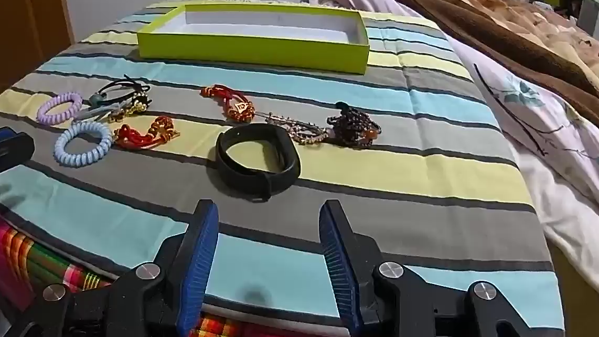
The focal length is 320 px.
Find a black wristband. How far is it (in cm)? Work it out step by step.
Pixel: (255, 182)
Edges: (221, 178), (292, 141)
Span in pixels = √((292 − 221)² + (178 − 141)²) = 80 px
Real span ≈ 5.4 cm
Depth = focal length × real span ÷ span in pixels = 320 × 5.4 ÷ 80 = 21.6 cm
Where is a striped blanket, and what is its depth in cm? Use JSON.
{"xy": [439, 191], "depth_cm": 20.0}
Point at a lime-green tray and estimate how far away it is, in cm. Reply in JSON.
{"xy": [319, 25], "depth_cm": 46.6}
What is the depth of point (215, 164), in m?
0.227
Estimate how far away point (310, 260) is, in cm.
16.2
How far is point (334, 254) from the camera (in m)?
0.096
